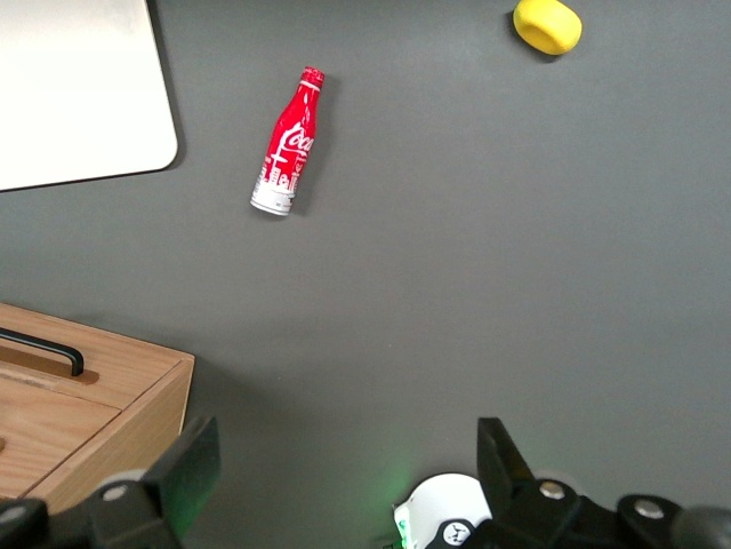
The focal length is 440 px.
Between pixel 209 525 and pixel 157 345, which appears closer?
pixel 157 345

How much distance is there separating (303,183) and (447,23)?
0.28 m

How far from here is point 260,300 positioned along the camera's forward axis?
0.64 meters

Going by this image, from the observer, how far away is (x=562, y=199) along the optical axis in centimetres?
60.2

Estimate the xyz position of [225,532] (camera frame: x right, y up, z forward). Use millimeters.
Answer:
(-245, -434, 736)

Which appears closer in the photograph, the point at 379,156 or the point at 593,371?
the point at 379,156

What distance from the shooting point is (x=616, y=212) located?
1.984 ft

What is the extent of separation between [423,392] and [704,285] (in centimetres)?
43.3

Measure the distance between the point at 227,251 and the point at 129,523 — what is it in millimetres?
573

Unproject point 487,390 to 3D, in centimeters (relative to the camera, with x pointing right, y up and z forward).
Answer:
(17.7, -17.5, 66.8)

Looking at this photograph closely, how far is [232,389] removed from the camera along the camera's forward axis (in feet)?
2.22

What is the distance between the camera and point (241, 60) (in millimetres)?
571

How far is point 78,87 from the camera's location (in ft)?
1.90

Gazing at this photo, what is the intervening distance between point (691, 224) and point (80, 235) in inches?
33.98

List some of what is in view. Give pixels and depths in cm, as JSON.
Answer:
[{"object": "tray", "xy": [70, 93], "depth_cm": 58.1}, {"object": "bottle", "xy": [287, 143], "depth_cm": 55.0}]

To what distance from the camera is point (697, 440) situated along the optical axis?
681 millimetres

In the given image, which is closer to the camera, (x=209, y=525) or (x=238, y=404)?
(x=238, y=404)

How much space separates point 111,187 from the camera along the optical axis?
0.61 m
